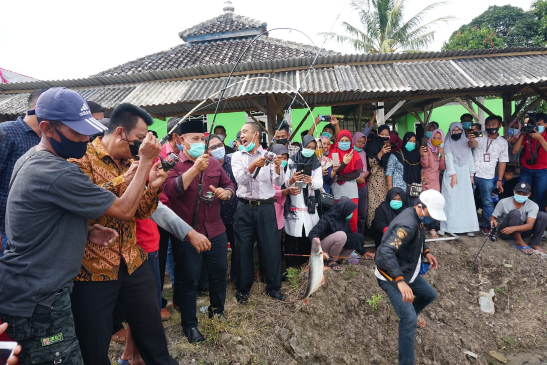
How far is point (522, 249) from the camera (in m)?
5.59
